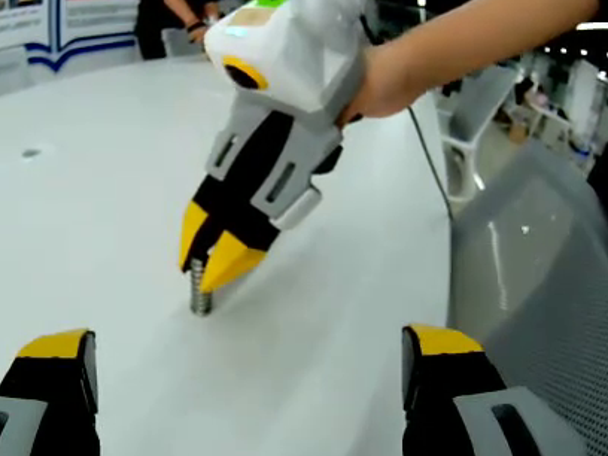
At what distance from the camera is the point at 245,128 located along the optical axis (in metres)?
0.198

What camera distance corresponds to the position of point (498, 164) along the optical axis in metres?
2.693

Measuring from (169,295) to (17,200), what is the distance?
25.1cm

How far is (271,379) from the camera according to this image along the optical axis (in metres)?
0.201

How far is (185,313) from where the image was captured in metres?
0.227

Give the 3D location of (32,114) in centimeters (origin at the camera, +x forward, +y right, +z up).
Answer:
(47.8, -60.3, 24.2)

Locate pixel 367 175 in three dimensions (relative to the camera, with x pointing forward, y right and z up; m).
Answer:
(0.480, 0.100, 0.079)

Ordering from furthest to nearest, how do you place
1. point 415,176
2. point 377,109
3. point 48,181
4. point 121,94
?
point 121,94 > point 415,176 > point 48,181 > point 377,109

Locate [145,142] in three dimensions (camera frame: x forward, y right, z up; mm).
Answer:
(446, -252, 135)

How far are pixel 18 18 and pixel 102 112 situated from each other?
5.569 feet

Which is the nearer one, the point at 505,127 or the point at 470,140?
the point at 470,140

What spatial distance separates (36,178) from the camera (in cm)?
30.8

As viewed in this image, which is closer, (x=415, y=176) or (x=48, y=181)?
(x=48, y=181)

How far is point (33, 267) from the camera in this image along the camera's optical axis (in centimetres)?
20.8

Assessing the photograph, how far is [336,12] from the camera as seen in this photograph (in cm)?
12.2

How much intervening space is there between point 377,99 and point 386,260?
18.2 cm

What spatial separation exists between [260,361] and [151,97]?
681 millimetres

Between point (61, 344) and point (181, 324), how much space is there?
147 millimetres

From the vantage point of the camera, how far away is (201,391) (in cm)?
18.2

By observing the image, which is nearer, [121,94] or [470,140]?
[121,94]

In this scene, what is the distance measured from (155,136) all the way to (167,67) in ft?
2.401

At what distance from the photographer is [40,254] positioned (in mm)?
222

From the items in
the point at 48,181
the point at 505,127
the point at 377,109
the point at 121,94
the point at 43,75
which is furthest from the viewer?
the point at 505,127
